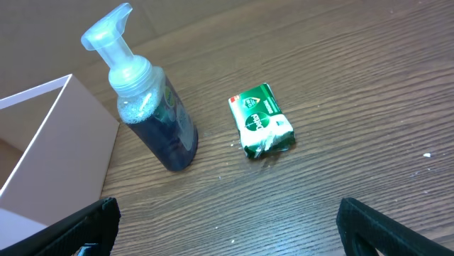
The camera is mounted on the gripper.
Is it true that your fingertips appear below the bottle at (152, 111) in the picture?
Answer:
yes
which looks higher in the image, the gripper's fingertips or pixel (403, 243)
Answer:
the gripper's fingertips
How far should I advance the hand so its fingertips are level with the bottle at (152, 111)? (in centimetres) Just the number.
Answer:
12.6
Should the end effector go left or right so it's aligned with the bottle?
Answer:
left
